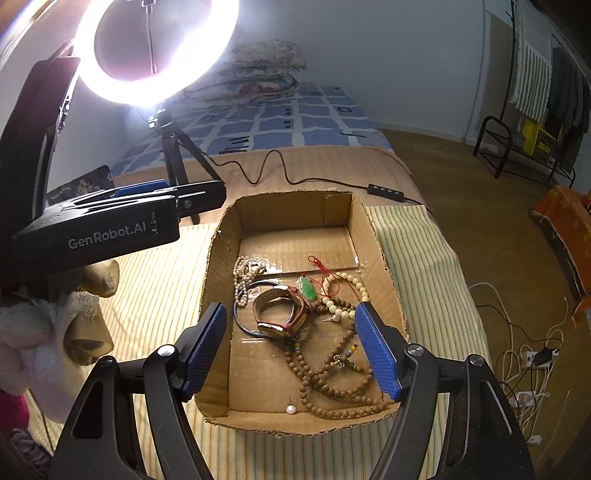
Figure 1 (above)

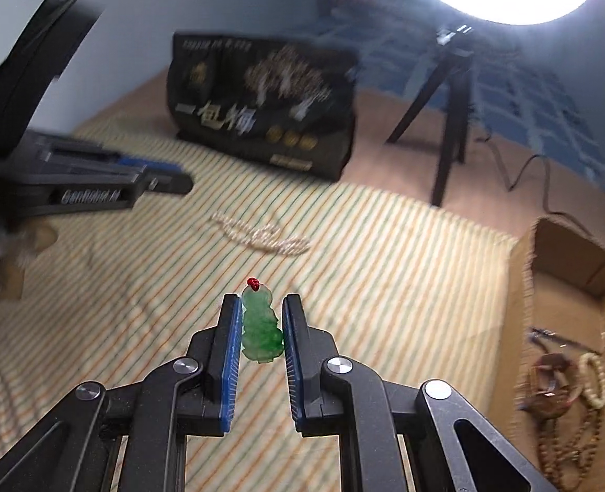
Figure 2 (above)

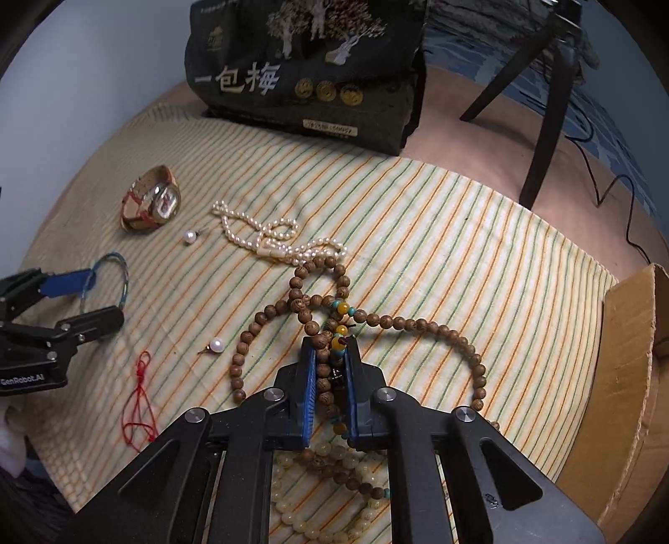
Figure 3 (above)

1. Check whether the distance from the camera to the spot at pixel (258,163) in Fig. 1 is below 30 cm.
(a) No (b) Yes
(a) No
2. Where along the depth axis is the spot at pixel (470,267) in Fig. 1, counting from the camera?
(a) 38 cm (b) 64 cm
(b) 64 cm
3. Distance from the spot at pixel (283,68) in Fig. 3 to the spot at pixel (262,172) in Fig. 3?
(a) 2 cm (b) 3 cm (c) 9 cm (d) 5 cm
(c) 9 cm
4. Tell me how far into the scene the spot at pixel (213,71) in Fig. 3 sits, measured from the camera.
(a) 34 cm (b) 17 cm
(b) 17 cm
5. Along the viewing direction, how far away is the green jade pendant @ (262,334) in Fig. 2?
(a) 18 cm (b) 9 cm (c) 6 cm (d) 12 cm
(d) 12 cm
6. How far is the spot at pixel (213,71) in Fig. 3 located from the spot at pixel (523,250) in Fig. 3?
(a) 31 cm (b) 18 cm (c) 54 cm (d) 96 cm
(a) 31 cm
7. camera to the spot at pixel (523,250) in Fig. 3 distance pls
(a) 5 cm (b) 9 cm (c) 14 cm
(c) 14 cm
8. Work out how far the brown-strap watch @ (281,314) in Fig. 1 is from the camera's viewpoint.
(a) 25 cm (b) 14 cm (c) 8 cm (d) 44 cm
(a) 25 cm
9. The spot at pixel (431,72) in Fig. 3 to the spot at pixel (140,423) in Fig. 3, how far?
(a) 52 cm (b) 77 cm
(a) 52 cm
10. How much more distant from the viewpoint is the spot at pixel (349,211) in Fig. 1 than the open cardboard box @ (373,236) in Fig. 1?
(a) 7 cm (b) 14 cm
(a) 7 cm
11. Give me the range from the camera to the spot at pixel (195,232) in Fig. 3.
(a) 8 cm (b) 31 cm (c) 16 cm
(c) 16 cm
